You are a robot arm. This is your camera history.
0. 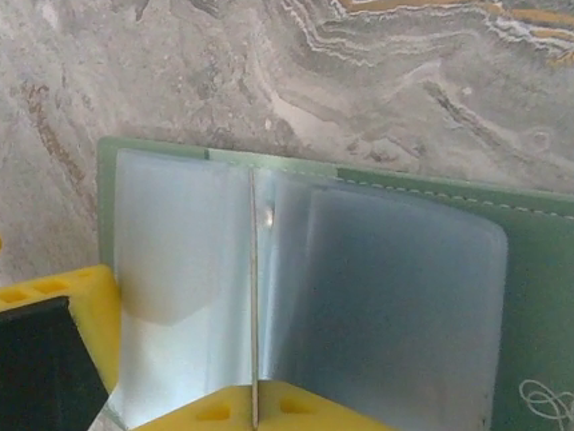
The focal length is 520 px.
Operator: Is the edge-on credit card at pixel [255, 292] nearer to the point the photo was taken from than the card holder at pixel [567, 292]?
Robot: no
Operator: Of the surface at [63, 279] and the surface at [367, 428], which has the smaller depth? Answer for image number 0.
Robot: the surface at [367, 428]
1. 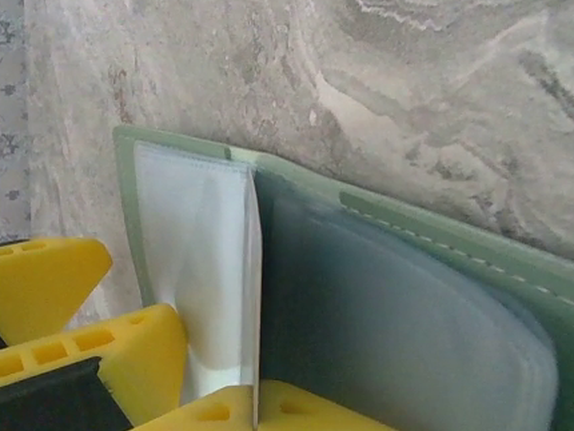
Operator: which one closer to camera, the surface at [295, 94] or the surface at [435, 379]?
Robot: the surface at [435, 379]
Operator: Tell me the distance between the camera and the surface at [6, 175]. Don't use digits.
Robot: twenty-two inches
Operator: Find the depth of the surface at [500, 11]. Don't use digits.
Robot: three inches
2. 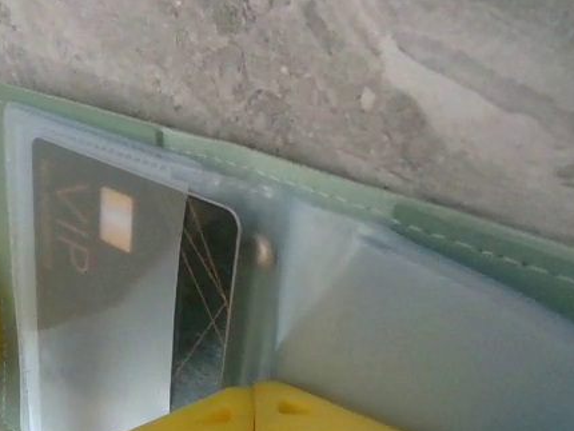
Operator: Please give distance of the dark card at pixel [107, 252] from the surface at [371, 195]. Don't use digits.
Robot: two inches
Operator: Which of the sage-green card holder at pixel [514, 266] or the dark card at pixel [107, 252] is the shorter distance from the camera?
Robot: the sage-green card holder
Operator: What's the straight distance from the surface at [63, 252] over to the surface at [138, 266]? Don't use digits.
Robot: one inch
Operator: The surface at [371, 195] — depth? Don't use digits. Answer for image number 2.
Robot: three inches
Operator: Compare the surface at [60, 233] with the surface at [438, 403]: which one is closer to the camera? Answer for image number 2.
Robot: the surface at [438, 403]
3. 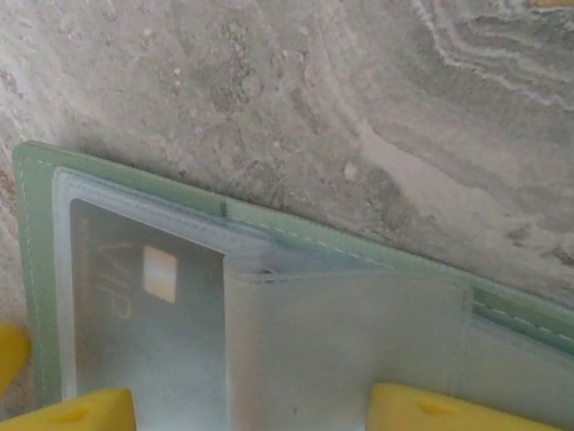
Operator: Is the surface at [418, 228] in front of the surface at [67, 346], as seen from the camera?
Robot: yes
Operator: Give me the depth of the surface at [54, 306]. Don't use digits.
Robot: five inches
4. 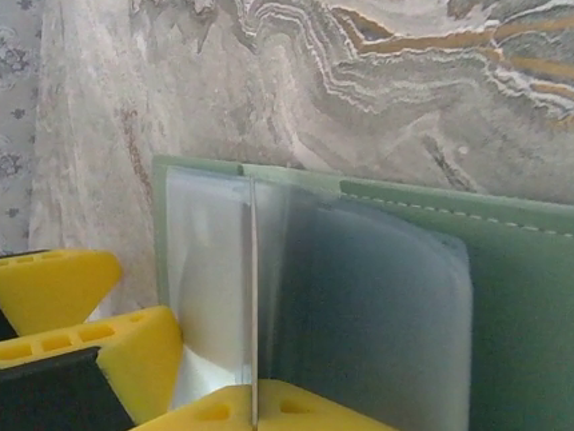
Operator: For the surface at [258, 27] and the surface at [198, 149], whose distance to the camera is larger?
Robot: the surface at [198, 149]
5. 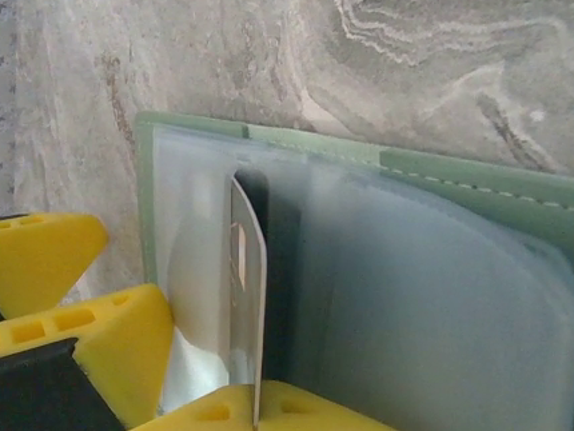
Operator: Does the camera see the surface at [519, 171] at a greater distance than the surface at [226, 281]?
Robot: no
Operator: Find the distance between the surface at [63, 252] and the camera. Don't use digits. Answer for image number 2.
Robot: five inches
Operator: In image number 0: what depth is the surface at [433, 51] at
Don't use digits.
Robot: four inches
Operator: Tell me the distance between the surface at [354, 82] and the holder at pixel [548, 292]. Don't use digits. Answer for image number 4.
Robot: two inches
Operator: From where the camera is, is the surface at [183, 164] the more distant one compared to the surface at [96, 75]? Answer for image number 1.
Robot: no
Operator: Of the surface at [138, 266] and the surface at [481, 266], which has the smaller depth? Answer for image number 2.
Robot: the surface at [481, 266]
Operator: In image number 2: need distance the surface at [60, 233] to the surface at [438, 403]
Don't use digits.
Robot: three inches
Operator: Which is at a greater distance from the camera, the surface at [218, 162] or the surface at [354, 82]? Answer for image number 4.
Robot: the surface at [218, 162]
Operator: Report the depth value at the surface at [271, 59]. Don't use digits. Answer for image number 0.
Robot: five inches
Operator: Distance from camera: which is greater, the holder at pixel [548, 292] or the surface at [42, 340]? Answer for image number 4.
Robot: the surface at [42, 340]
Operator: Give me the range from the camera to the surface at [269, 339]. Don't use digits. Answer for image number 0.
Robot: five inches
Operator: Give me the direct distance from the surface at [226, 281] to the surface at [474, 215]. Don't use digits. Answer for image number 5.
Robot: three inches
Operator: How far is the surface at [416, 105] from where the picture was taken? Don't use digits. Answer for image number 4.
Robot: four inches
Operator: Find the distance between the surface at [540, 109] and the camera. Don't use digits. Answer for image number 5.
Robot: three inches
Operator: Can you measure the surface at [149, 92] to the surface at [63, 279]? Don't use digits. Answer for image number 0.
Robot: three inches
